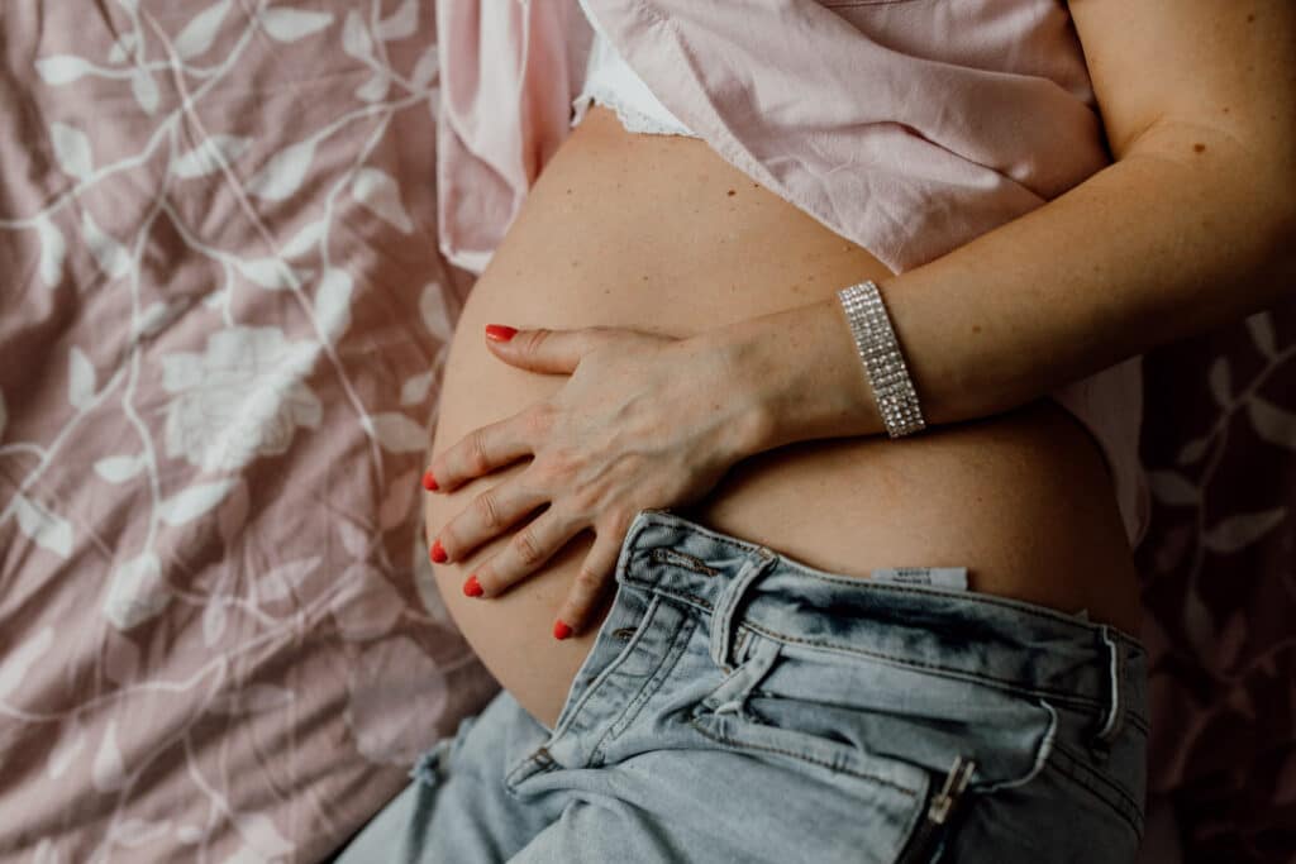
**Across, is the rhinestone bracelet seen at <881, 359> bigger than 2.8 cm? Reply YES or NO.**
NO

**Okay, and how long is the rhinestone bracelet seen at <881, 359>? Measure in cm. Roughly is fine. Reply in plain English.**
In the real world, the longest dimension of the rhinestone bracelet seen at <881, 359> is about 6 cm.

**Need the belt loop seen at <1114, 693>'s length. Measure in cm. Roughly is fine. Reply in plain English.**
A ruler laid along the belt loop seen at <1114, 693> would read about 5 cm.

